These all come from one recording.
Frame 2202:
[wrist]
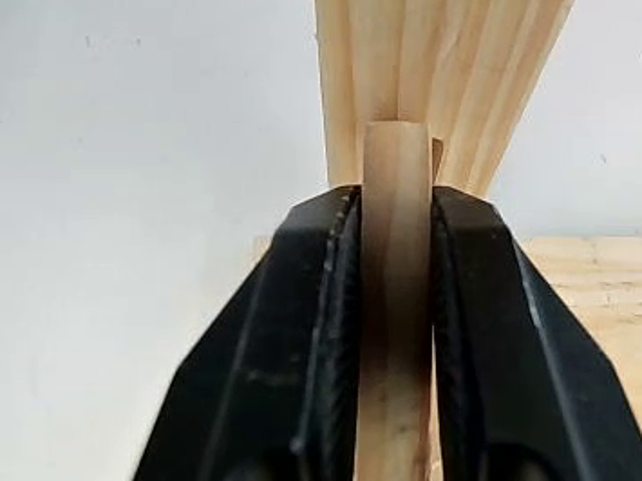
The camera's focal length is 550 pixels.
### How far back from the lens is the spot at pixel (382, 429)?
roughly 8.8 centimetres

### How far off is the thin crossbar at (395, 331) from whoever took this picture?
roughly 8.7 centimetres

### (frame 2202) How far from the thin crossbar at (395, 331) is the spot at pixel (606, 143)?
roughly 21.8 centimetres

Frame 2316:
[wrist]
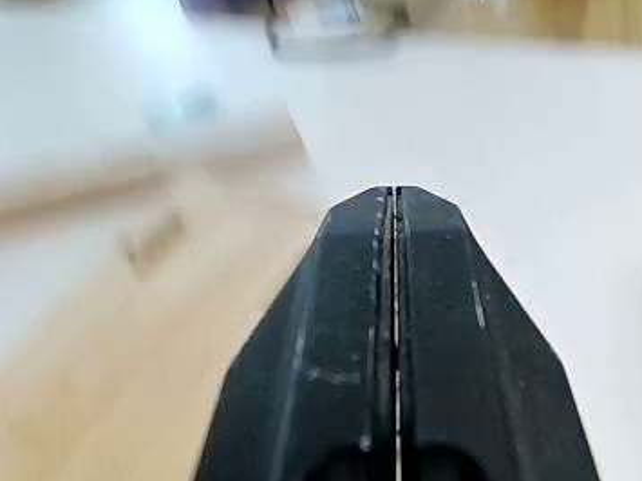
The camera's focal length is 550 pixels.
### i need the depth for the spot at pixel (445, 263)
roughly 7.0 centimetres

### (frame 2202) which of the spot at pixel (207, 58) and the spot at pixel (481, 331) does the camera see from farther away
the spot at pixel (207, 58)

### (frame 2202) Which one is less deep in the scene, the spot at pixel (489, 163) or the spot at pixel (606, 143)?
the spot at pixel (489, 163)

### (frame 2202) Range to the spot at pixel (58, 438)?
roughly 22.5 centimetres

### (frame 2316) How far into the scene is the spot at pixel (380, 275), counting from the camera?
roughly 6.9 centimetres

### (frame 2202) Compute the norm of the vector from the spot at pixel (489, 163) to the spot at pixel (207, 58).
roughly 17.8 centimetres

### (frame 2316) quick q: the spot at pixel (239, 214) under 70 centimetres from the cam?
yes

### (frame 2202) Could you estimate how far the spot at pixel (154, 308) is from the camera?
roughly 23.4 centimetres

